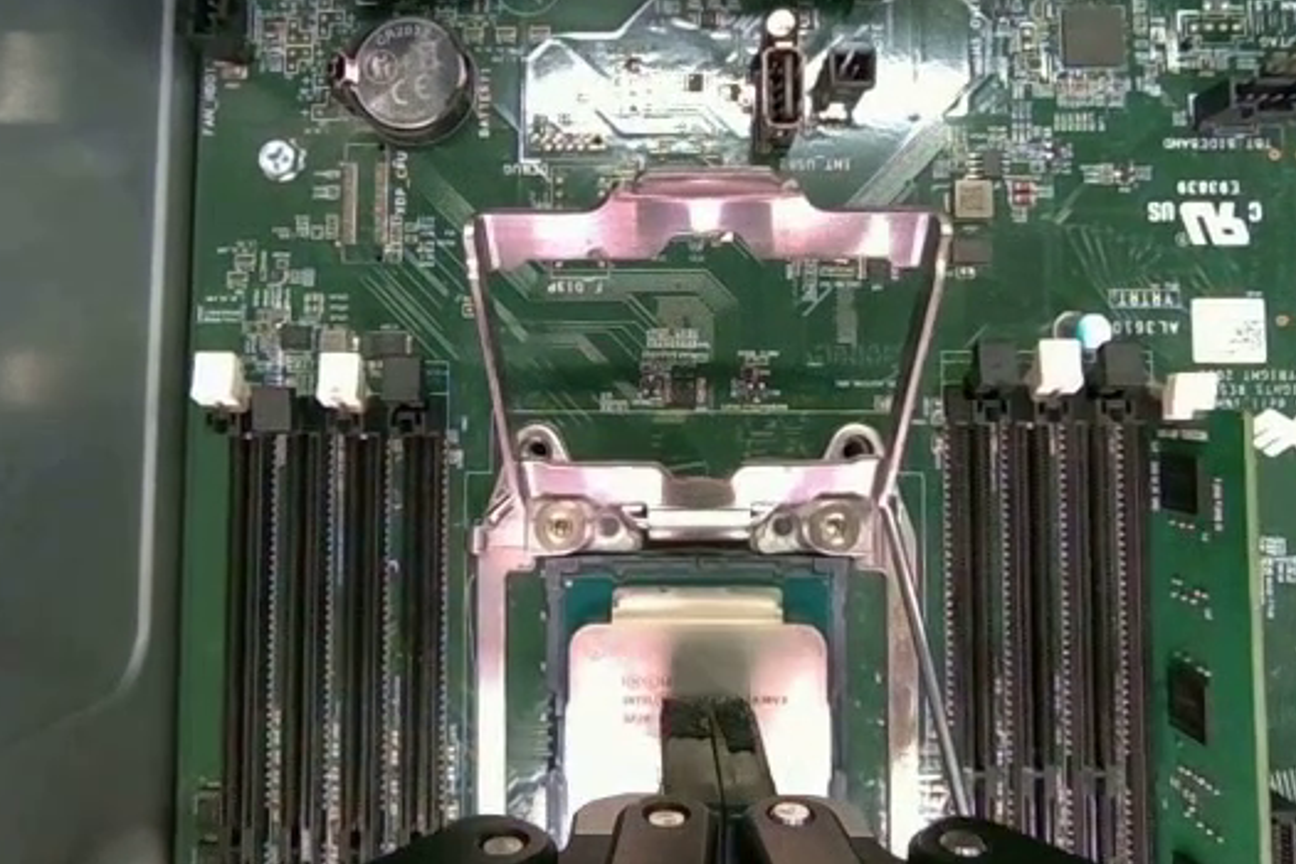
Input: If you stood in front of the camera looking at it, would the green motherboard at 1163,161 be on your left?
Output: Yes
Input: If the image were cropped to keep only x >= width / 2, would the chip at 1092,25 be cut out?
Output: No
Input: If this photo were flipped left-to-right, on which side would the green motherboard at 1163,161 appear, left or right?
Output: Left
